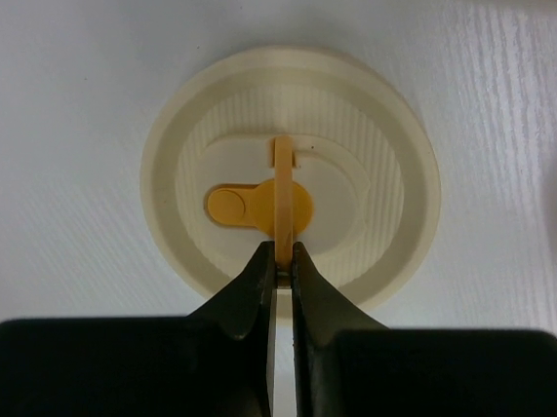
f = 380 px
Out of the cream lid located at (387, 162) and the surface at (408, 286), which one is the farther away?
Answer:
surface at (408, 286)
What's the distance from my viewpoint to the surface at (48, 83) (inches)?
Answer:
6.1
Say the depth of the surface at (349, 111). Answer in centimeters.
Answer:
13.4
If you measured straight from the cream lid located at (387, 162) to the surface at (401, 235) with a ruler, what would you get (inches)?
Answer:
1.2
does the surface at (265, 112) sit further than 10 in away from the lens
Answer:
Nope
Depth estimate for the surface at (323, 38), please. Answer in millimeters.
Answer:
132
